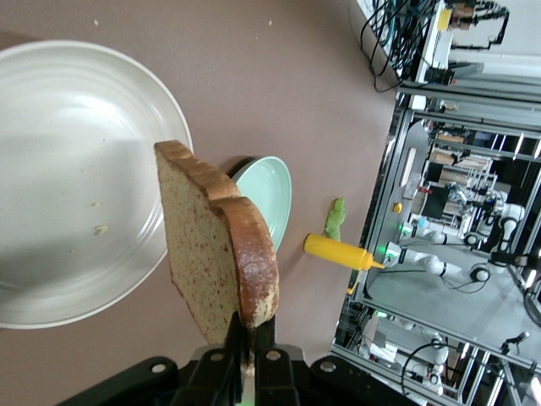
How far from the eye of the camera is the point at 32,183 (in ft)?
0.69

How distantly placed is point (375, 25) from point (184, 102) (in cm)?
65.2

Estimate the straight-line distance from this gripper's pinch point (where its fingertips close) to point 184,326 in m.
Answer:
0.30

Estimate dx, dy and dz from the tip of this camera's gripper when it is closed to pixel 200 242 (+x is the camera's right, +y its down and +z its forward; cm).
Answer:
(-2.6, -4.4, 0.0)

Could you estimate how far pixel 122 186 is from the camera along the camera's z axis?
270 millimetres

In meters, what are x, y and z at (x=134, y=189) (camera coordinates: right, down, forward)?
(-0.119, -0.015, 0.280)

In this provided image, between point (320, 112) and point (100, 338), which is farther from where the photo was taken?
point (320, 112)

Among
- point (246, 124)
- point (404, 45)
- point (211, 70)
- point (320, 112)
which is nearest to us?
point (211, 70)

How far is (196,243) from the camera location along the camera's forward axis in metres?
0.17

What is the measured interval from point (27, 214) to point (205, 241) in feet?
0.46

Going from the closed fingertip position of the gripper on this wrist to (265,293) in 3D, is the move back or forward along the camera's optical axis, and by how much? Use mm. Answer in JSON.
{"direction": "back", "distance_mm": 30}

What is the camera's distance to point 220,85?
0.36 m

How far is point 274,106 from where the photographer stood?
1.565 ft

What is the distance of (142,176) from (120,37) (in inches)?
4.27

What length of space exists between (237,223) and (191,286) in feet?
0.28

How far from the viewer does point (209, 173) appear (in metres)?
0.16

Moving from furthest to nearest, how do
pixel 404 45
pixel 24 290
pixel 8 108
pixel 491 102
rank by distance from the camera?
pixel 491 102 > pixel 404 45 > pixel 24 290 > pixel 8 108

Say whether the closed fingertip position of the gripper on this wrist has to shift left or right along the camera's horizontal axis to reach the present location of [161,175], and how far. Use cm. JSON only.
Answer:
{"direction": "left", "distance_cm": 6.1}

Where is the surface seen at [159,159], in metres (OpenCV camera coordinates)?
(-0.072, -0.030, 0.206)

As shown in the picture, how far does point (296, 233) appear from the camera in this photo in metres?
0.70

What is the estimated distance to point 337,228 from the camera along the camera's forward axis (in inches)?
35.91

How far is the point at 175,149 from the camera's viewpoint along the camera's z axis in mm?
205

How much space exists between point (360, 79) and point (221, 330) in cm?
78.2

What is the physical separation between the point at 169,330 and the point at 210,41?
332 millimetres

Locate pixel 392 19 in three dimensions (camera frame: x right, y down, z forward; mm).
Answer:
(306, -481, 833)

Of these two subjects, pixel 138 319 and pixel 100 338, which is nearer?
pixel 100 338

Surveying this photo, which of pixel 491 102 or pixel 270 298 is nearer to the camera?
pixel 270 298
